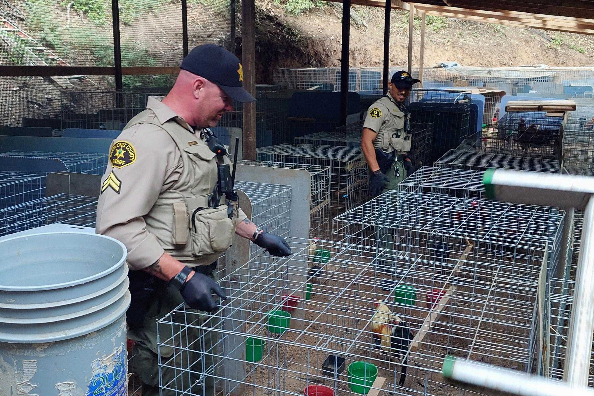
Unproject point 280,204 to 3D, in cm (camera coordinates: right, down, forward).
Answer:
(-11, 4, 400)

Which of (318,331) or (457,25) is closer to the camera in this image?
(318,331)

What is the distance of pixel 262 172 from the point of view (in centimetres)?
428

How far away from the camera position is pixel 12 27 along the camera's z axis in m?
16.1

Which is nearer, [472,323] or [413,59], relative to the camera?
[472,323]

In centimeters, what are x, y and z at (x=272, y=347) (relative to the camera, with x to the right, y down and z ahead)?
(-17, 106, 404)

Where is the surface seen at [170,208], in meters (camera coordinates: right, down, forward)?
(-0.51, 0.04, 2.30)

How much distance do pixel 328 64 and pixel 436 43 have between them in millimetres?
8991

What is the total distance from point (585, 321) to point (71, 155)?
4.98 m

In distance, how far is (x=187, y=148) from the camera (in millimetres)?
2315

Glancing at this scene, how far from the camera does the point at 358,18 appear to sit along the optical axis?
28486 mm

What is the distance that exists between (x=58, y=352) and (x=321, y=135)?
615 centimetres

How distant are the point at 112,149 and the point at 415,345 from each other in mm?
2052

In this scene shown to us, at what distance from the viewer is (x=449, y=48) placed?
30226 millimetres

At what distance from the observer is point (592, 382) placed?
2504mm

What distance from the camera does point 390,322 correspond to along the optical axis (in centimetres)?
326

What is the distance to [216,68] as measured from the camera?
2.34 metres

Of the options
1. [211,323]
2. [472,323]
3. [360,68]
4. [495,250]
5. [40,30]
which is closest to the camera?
[211,323]

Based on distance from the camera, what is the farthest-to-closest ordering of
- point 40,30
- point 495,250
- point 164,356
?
point 40,30 → point 495,250 → point 164,356

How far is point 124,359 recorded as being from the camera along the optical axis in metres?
1.66

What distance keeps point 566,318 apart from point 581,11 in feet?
29.4

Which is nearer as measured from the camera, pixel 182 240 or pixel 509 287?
pixel 182 240

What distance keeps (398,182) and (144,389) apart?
367cm
